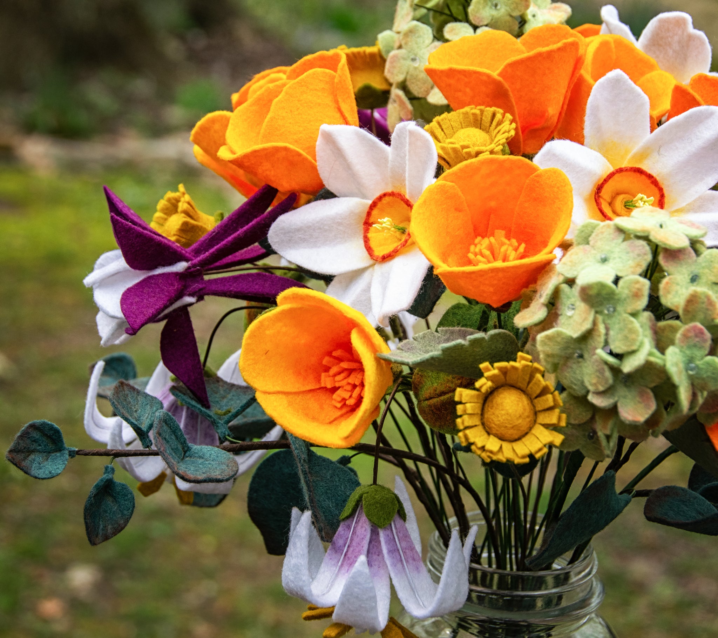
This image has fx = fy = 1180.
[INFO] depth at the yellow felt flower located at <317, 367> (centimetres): 57.7
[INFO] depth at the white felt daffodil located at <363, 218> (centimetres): 59.6
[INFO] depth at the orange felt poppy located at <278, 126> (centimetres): 59.8
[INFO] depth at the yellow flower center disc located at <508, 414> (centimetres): 51.2
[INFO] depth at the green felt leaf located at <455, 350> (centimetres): 51.9
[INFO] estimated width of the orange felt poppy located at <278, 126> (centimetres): 8.5
